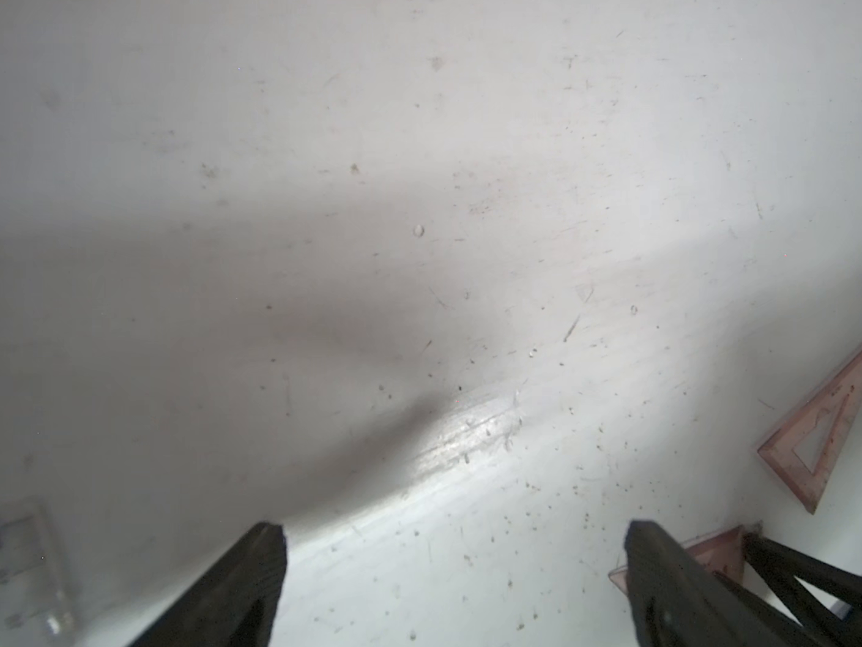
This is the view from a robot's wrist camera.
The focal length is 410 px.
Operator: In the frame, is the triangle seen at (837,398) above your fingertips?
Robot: yes
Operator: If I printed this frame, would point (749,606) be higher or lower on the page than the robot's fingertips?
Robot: lower
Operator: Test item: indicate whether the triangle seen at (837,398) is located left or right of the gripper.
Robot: right
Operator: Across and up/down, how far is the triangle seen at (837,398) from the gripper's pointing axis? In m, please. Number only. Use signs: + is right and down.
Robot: (0.215, 0.060)
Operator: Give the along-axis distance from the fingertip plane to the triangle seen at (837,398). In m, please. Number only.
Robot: 0.122
